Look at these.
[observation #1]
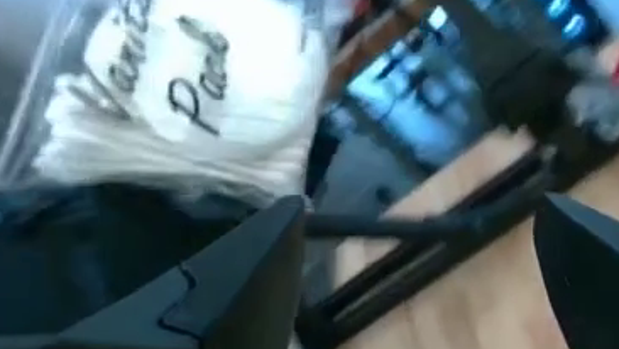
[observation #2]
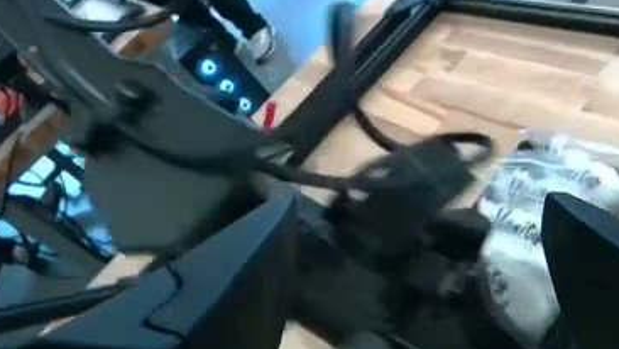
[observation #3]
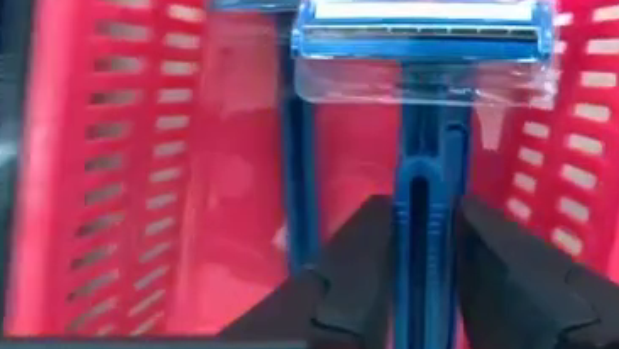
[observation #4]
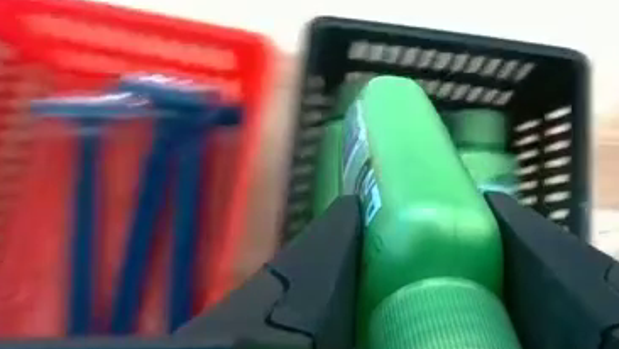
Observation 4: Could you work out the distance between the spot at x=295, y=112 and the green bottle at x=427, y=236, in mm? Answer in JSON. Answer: {"estimate_mm": 128}
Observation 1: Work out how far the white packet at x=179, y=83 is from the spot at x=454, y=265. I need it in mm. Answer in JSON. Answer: {"estimate_mm": 490}
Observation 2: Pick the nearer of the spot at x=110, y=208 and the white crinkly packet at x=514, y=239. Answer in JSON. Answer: {"estimate": "spot at x=110, y=208"}
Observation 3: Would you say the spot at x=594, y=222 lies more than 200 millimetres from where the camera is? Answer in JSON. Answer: {"estimate": false}
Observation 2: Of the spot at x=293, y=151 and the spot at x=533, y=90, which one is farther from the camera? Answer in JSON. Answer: {"estimate": "spot at x=293, y=151"}
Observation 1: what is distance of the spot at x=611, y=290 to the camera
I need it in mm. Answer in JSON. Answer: {"estimate_mm": 78}
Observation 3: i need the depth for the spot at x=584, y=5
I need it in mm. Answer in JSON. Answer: {"estimate_mm": 120}
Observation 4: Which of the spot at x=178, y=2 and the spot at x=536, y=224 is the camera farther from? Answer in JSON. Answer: {"estimate": "spot at x=178, y=2"}
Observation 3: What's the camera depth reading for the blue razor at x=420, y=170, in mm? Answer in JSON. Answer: {"estimate_mm": 99}
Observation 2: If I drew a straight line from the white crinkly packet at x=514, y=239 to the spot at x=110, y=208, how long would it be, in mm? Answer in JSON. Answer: {"estimate_mm": 272}
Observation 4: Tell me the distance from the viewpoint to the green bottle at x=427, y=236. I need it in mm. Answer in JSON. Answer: {"estimate_mm": 82}
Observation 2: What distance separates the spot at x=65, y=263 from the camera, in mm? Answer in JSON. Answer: {"estimate_mm": 1694}
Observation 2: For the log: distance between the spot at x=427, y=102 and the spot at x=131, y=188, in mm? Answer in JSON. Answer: {"estimate_mm": 471}
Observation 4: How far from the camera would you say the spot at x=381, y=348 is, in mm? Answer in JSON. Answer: {"estimate_mm": 77}
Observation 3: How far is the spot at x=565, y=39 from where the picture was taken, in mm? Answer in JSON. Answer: {"estimate_mm": 128}
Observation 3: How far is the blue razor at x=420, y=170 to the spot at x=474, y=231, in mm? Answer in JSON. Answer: {"estimate_mm": 16}
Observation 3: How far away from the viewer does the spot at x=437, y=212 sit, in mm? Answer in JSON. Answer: {"estimate_mm": 101}
